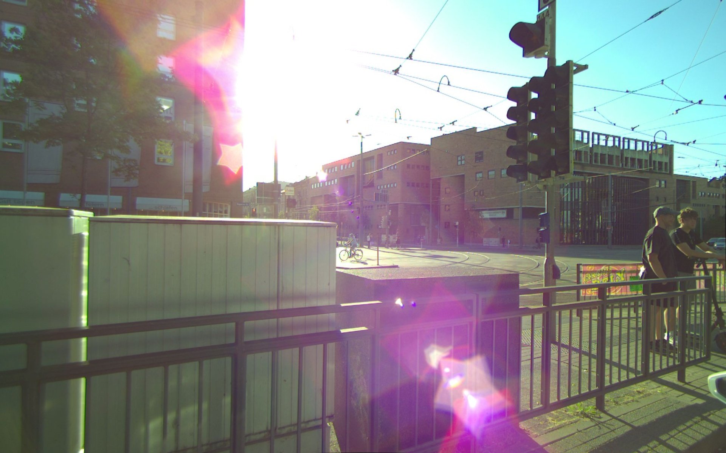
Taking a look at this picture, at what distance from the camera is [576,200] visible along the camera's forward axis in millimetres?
64892

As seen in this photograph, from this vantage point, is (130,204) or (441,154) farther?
(441,154)

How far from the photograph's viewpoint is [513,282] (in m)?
11.9

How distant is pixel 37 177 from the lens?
60.2 feet

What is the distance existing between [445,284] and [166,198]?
21358 mm

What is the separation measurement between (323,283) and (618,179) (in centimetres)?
7221

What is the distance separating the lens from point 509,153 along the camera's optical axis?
5.37 m

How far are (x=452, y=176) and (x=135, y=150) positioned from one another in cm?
6131

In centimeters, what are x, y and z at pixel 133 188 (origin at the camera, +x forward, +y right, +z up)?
(2433, -1517, 258)

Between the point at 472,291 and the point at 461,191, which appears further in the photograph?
the point at 461,191

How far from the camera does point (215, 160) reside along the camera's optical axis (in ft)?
87.9

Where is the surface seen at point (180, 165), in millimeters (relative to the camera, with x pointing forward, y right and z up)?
(21437, -10673, 3537)

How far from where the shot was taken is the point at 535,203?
206ft

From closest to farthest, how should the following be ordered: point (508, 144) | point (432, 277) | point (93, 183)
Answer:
point (508, 144)
point (432, 277)
point (93, 183)

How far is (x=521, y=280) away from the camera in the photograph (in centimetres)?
1244

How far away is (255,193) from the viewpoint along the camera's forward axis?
105 ft

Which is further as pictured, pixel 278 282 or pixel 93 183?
pixel 93 183

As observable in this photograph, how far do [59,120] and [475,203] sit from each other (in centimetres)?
6426

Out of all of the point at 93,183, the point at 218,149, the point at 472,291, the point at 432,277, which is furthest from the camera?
the point at 218,149

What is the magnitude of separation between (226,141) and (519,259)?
21423 millimetres

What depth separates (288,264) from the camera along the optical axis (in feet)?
60.2

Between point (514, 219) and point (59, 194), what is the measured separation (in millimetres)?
59510

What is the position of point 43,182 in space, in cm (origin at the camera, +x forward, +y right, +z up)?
(2212, -1916, 267)
